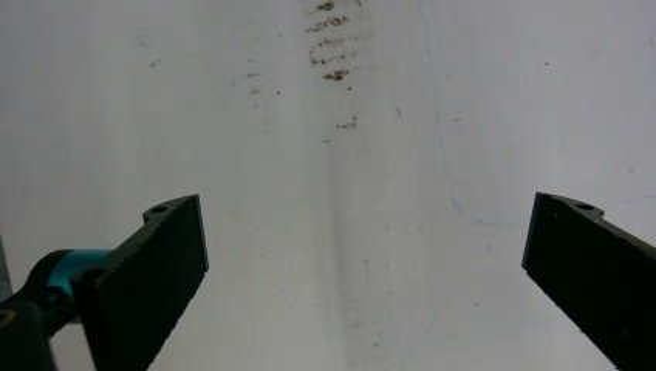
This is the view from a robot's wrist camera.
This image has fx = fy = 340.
Estimate the real-world distance between the point at (567,124) and the point at (191,54).
=> 25.5 cm
Along the viewing direction, how far away is the point at (512,176)?
=> 22.7 cm
Does the point at (464,294) appear closer to the camera than the point at (537,265) in this picture? Return a boolean.
=> false
What's the depth to the point at (567,124)?
=> 22.6 cm
Measure the point at (537,265) to the point at (463,178), straight line.
=> 14.1 cm
Judging from the image, how far is the point at (386,158) from the point at (512,176)?
=> 8.7 cm
What's the distance to the point at (463,178) from the camera position?
=> 22.6 cm
